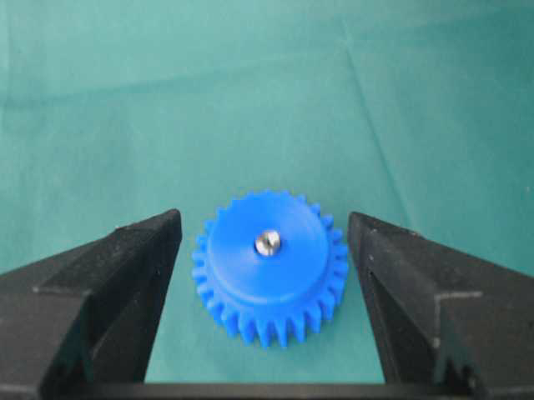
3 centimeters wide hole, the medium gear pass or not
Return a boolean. false
